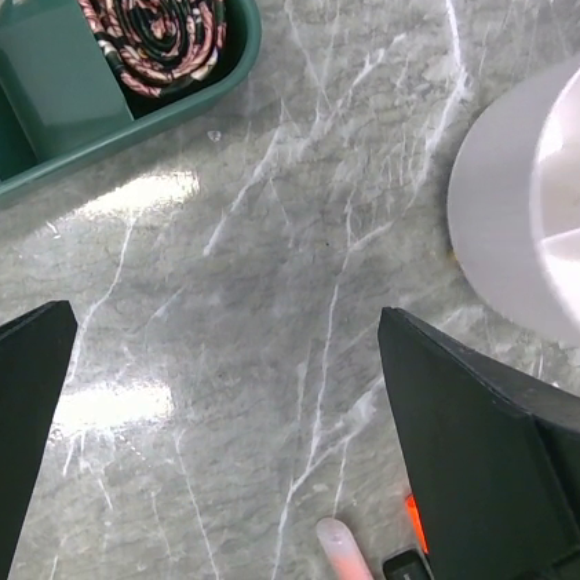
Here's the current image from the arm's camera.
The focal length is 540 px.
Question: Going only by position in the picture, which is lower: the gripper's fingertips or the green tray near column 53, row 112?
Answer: The gripper's fingertips are lower in the picture.

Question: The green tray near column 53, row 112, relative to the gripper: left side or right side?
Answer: Left, that's it.

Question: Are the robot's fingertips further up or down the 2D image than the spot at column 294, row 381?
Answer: In the 2D image, the robot's fingertips appear further up.

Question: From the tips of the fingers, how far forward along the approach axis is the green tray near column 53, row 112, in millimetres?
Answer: Approximately 160 millimetres.

